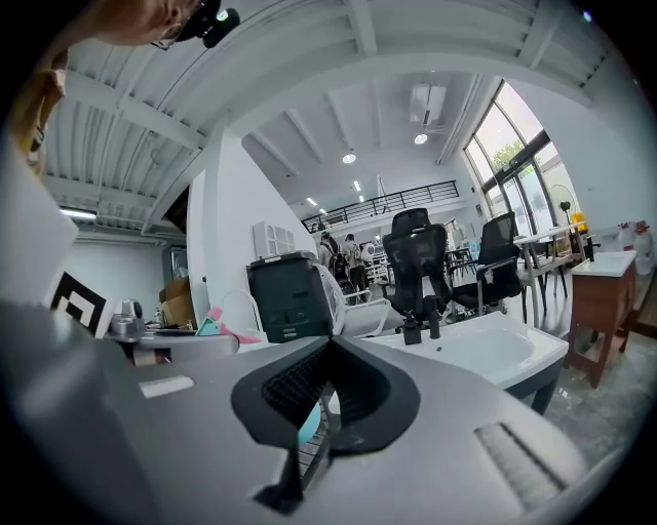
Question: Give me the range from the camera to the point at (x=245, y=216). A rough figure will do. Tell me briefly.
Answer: 2.4 m, roughly.

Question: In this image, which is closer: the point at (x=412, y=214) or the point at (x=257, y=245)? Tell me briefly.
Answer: Closer: the point at (x=412, y=214)

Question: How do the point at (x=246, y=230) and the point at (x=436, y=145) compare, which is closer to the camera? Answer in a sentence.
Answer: The closer one is the point at (x=246, y=230).

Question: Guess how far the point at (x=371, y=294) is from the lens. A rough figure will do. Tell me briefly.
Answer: Maybe 1.4 m.

